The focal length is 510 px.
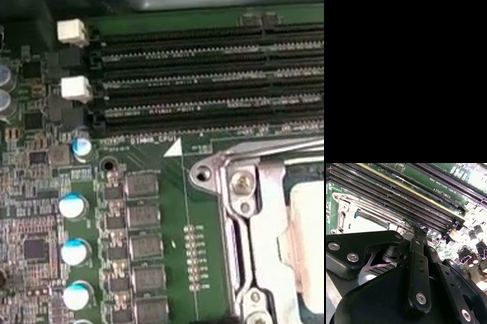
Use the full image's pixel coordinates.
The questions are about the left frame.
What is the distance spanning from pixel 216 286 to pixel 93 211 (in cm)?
4.9

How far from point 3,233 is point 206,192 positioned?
7.0 centimetres

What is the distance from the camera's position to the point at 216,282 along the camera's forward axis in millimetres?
170

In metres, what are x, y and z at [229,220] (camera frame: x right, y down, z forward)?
(0.023, 0.020, 0.171)

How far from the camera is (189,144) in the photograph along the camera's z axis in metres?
0.178

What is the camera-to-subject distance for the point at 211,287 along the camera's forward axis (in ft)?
0.557

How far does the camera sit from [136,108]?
0.180 metres

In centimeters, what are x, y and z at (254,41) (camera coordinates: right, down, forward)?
(3.4, -4.4, 18.2)

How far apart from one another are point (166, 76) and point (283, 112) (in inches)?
1.74

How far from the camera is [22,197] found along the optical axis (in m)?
0.174

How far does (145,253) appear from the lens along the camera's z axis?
16.5cm

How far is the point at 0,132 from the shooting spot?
0.178 m

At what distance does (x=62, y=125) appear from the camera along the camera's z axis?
16.2 centimetres

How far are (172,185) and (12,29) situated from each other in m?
0.081

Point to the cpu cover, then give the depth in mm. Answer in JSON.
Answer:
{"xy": [255, 238], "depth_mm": 168}

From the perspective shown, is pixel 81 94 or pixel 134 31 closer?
pixel 81 94
